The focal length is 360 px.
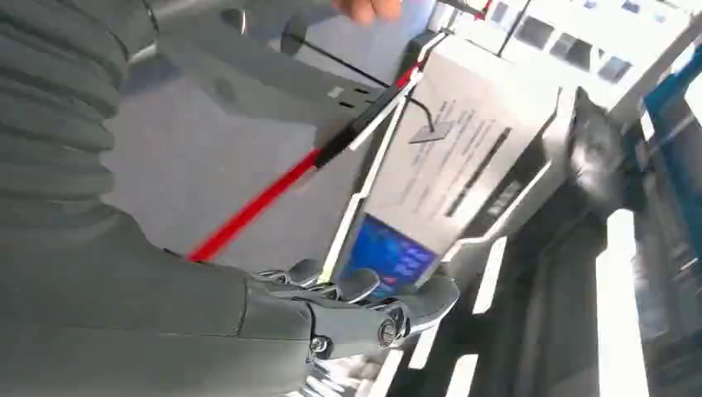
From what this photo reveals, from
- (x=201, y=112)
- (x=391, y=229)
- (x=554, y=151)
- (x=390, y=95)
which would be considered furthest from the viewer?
(x=391, y=229)

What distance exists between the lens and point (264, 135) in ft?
8.392

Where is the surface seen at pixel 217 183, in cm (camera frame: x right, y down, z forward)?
(-86.8, -11.5, 231.3)

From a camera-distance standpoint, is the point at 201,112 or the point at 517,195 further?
the point at 517,195

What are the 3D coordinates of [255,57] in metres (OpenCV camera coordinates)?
(-0.303, -0.452, 1.122)

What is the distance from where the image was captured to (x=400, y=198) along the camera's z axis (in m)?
5.434

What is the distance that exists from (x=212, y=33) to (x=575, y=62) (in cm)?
453.0

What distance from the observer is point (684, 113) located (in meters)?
2.831

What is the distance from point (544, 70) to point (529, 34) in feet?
1.574

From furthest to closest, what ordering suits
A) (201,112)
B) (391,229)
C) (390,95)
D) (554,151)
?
(391,229) > (554,151) > (201,112) > (390,95)

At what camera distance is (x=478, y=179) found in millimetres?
4781

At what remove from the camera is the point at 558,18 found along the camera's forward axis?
4.134 m

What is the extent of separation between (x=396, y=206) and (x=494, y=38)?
263.3 cm

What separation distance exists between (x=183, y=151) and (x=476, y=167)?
3823 millimetres

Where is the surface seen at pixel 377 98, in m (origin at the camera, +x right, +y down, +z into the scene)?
(0.075, -0.305, 1.060)

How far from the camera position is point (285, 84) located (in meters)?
1.057

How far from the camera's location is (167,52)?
1172 millimetres

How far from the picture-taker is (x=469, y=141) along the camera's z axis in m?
4.643

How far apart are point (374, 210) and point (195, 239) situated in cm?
356.8

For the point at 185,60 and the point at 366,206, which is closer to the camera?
the point at 185,60

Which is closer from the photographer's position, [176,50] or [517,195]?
[176,50]

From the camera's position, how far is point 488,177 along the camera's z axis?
471.4 centimetres

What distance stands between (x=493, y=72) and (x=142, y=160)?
13.572 ft
